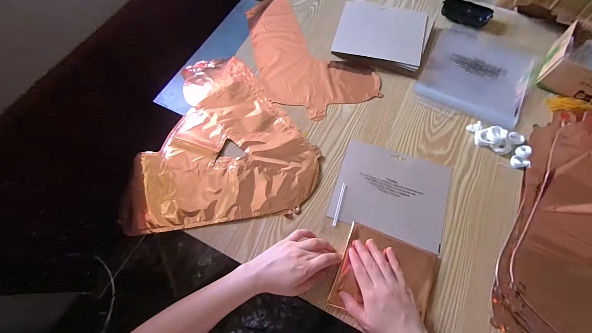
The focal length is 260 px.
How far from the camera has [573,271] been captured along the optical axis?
0.415 meters

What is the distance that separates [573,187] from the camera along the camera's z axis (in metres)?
0.446

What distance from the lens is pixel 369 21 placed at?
2.028 ft

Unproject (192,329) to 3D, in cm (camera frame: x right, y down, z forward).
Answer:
(-14.2, 22.3, 36.1)

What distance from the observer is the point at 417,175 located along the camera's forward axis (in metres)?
0.486

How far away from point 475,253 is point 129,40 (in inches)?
40.59

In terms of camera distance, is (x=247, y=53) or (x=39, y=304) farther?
(x=247, y=53)

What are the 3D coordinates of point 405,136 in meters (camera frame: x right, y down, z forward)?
(0.218, -0.060, 0.523)

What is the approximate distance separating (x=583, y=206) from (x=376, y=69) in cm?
44.6

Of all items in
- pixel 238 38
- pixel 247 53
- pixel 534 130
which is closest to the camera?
pixel 534 130

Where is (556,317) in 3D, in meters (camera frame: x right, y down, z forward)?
(0.388, 0.225, 0.393)

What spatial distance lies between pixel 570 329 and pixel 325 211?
39.1cm

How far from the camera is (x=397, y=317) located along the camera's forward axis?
361 mm

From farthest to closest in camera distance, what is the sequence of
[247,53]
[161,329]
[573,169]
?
[247,53] → [573,169] → [161,329]

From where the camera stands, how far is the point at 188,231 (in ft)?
1.513

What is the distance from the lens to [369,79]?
0.584 meters

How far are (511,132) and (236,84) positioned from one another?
1.857 feet

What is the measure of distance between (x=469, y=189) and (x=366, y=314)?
28.9 cm

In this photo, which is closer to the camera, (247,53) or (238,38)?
(247,53)

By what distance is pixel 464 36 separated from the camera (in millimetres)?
636

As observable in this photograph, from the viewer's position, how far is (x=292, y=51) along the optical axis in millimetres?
635

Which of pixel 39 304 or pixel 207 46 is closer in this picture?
pixel 39 304

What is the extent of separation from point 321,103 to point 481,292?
43.3cm
